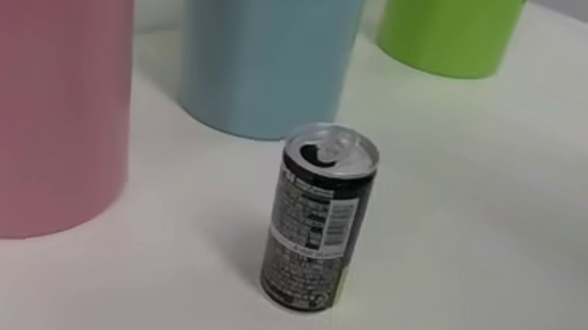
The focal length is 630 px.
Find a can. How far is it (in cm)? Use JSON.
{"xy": [324, 184], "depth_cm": 32.4}
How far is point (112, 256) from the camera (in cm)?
40.3
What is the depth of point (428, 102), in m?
0.652
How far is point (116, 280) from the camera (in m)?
0.385
